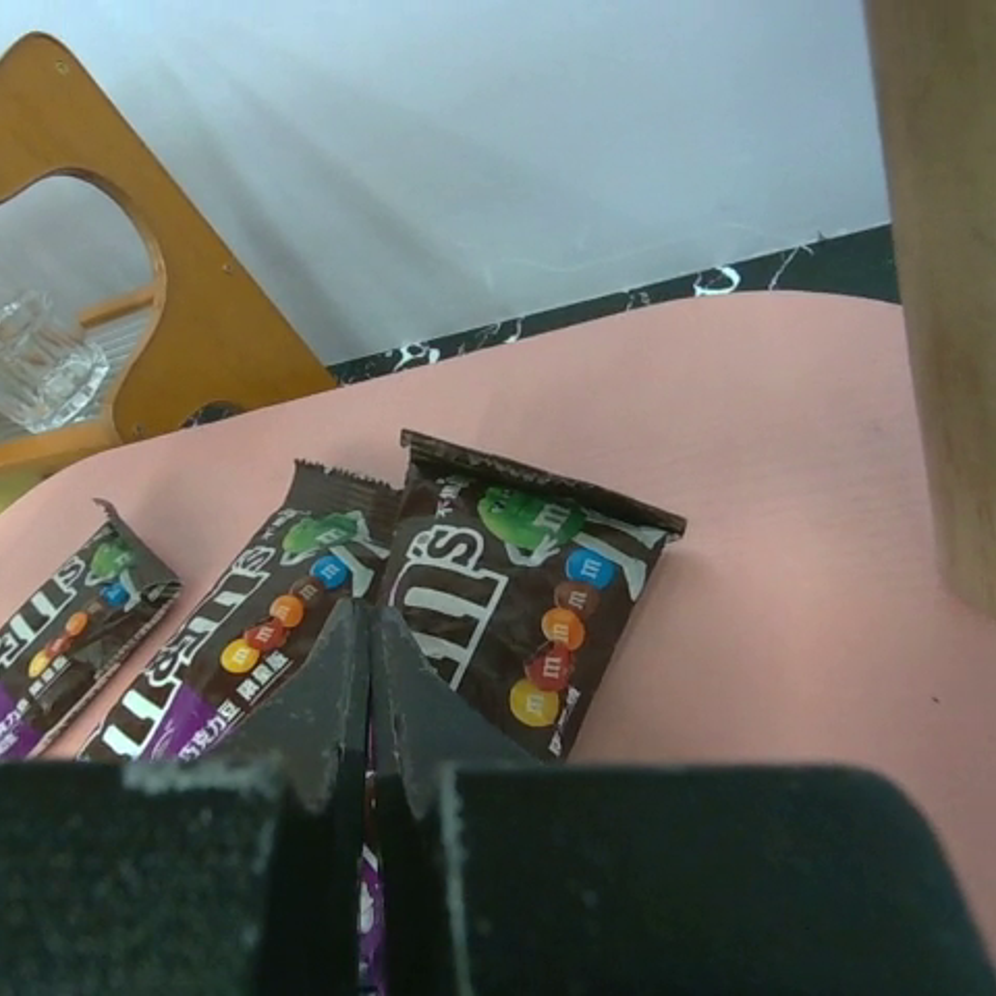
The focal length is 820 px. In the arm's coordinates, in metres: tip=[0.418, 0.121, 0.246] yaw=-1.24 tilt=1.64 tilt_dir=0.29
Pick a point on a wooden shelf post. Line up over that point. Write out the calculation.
Wooden shelf post: at (953, 61)
Spot straight below the gripper: (457, 702)
Gap right in the image ≈ 0.103 m
Gap up in the image ≈ 0.007 m
Image right, in the arm's axes = (cos(yaw), sin(yaw)) = (cos(-1.24), sin(-1.24)) = (0.325, -0.946)
Image up, in the arm's axes = (-sin(yaw), cos(yaw)) = (0.946, 0.325)
Move = gap right × image right + gap up × image up = 0.103 × (0.325, -0.946) + 0.007 × (0.946, 0.325) = (0.040, -0.095) m
Target = tip + move = (0.418, 0.121) + (0.040, -0.095) = (0.458, 0.026) m
Length of the move = √(0.040² + (-0.095)²) = 0.103 m
Lined up already (within 0.02 m)? 0.103 ≥ 0.02, so no
